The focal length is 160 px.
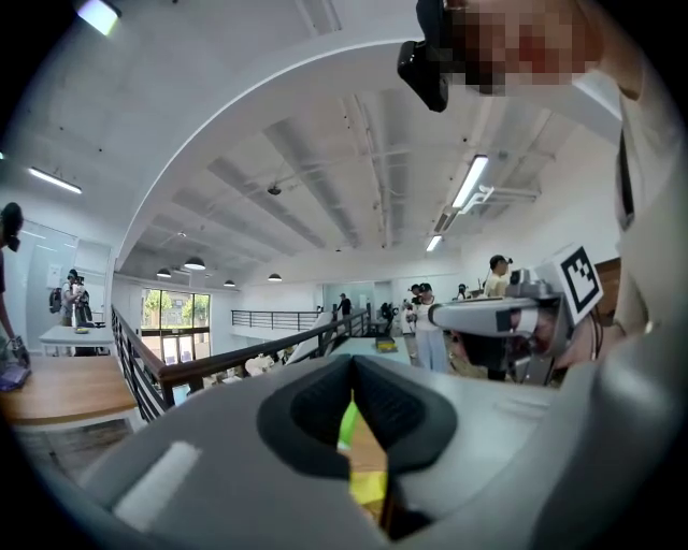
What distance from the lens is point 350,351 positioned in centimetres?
169.8

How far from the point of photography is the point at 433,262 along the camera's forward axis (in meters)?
5.643

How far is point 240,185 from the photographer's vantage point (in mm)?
2810

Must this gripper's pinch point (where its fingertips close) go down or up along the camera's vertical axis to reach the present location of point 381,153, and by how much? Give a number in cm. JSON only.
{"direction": "up", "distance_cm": 159.9}

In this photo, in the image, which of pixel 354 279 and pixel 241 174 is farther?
pixel 354 279

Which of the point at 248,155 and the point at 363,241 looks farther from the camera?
the point at 363,241

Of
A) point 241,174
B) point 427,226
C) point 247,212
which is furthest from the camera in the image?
point 427,226

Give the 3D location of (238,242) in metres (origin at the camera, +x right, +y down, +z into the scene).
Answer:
(-3.981, -1.133, 5.178)

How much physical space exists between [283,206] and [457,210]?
13.144ft

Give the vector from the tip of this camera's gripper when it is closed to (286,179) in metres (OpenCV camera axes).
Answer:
(-0.894, -1.403, 1.958)

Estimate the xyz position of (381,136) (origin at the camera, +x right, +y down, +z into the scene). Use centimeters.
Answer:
(46.0, -191.0, 185.0)

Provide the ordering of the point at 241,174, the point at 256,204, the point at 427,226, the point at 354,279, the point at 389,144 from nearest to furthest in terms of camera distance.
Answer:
the point at 389,144
the point at 241,174
the point at 256,204
the point at 427,226
the point at 354,279

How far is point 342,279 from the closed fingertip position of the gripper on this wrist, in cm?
600.6

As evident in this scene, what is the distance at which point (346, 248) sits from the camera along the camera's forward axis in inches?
249.11

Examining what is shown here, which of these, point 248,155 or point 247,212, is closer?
point 248,155

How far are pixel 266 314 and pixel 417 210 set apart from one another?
6.433 metres

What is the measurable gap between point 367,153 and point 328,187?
4.251 feet

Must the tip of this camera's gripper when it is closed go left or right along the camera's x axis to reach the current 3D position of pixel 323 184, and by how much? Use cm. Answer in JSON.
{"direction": "left", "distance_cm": 52.8}

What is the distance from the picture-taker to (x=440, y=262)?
219.88 inches

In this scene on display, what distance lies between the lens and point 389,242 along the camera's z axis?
5.420 metres

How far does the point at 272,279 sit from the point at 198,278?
3094mm

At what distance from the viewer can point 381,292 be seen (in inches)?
236.30

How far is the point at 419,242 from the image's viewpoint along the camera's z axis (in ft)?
19.295

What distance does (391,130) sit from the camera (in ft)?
5.878

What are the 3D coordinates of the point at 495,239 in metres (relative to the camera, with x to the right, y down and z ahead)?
(3.836, -0.902, 3.343)

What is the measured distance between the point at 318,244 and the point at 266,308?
338.2cm

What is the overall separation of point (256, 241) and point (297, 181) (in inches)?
123.75
